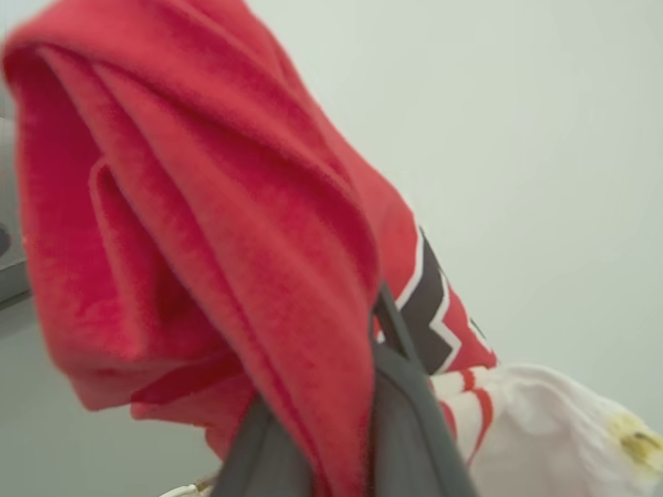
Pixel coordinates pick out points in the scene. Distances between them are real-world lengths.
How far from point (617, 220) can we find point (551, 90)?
0.444ft

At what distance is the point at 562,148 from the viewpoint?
46.8cm

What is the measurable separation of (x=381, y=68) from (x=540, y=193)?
0.719 feet

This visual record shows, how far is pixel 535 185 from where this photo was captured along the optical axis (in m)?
0.493

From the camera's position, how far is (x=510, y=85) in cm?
47.6

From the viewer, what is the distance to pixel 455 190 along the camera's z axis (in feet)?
1.788

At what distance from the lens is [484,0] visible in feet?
1.528

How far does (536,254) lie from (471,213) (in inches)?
3.16

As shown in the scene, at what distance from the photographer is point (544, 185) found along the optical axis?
1.600 ft

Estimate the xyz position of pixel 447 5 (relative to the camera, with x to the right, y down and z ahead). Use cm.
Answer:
(11.4, -23.9, 48.7)

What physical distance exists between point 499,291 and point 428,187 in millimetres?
143

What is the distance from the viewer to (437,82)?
0.518m

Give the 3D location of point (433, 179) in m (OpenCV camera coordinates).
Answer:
(0.116, -0.078, 0.557)

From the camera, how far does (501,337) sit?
0.573 metres

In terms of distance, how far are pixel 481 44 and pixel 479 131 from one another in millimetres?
82

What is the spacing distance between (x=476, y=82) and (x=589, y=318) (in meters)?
0.268

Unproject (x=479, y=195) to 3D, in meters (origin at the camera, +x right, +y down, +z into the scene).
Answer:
(0.160, -0.057, 0.532)

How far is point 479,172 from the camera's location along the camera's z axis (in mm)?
523
